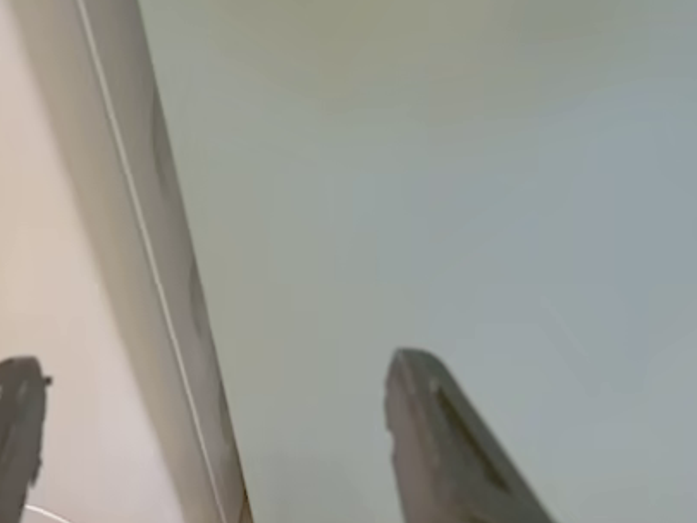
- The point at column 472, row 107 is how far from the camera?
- 10.7 inches.
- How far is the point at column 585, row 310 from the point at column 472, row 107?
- 4.0 inches.
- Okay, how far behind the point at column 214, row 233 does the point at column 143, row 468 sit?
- 3.8 inches.
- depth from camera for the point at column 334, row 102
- 10.7 inches.
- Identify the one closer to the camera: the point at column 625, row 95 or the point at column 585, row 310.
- The point at column 625, row 95.
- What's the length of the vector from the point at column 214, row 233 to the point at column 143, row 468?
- 6.2 inches.
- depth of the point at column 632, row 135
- 11.0 inches.
